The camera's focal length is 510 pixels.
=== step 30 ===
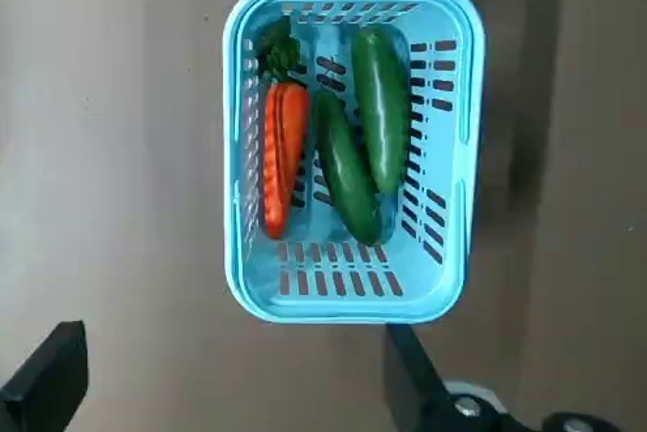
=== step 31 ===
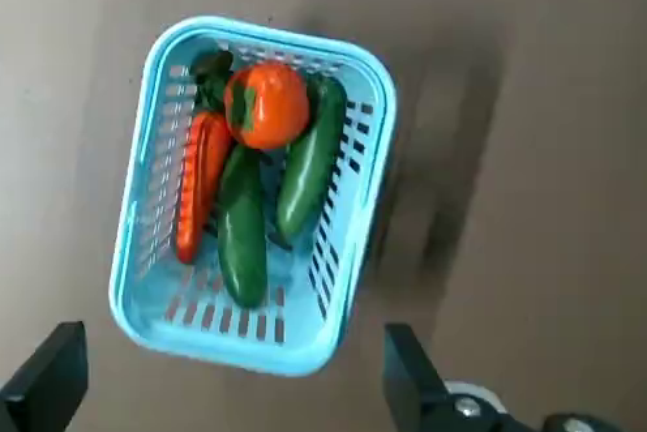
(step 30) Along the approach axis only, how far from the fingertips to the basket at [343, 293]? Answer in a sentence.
The gripper's remaining advance to be level with the basket at [343, 293] is 28.4 cm.
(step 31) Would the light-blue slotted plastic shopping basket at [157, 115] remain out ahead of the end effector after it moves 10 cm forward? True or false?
True
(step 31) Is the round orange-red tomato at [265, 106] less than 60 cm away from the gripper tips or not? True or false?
True
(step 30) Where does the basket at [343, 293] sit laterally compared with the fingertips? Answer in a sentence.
I need to move sideways to line up with the basket at [343, 293], and the move is 7.6 cm right.
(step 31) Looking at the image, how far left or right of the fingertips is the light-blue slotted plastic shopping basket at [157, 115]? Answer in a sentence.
To be in line with the light-blue slotted plastic shopping basket at [157, 115], the fingertips should slide 8.0 cm left.
